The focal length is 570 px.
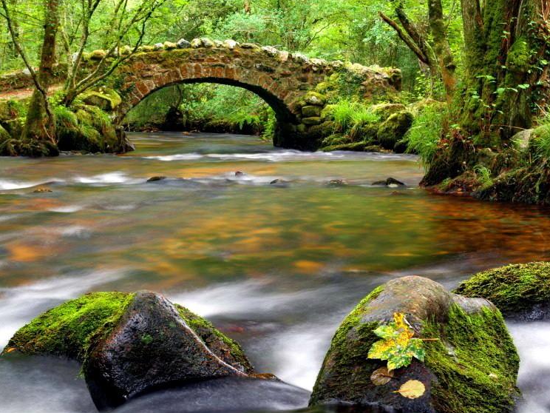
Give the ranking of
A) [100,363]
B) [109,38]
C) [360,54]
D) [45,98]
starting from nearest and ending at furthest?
[100,363] → [45,98] → [109,38] → [360,54]

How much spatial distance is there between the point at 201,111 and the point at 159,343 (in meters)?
25.2

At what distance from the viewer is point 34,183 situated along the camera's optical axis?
27.8 feet

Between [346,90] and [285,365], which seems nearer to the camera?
[285,365]

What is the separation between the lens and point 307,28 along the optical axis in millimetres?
23786

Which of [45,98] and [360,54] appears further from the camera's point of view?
[360,54]

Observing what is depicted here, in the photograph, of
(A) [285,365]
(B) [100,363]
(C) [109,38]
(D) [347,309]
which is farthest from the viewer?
(C) [109,38]

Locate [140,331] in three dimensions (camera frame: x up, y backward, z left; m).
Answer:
(-0.44, -1.98, 0.48)

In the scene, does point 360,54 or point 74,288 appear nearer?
point 74,288

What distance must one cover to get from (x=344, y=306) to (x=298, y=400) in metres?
1.23

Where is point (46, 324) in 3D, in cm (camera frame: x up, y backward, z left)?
(-53, -248, 102)

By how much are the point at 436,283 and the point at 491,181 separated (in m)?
4.46

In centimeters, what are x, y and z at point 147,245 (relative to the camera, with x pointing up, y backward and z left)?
(-33, -474, 107)

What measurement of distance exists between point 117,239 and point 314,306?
239cm

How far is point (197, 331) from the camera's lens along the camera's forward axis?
2.21 meters

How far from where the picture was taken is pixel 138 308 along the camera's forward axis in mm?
2020

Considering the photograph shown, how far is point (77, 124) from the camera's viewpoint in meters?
13.1

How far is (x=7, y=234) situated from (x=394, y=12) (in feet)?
31.6

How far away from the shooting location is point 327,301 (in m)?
3.32

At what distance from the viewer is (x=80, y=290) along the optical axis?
11.4ft

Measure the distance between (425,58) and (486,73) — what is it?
717cm

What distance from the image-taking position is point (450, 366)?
1.89 m

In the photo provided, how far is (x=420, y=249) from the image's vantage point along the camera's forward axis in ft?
14.9
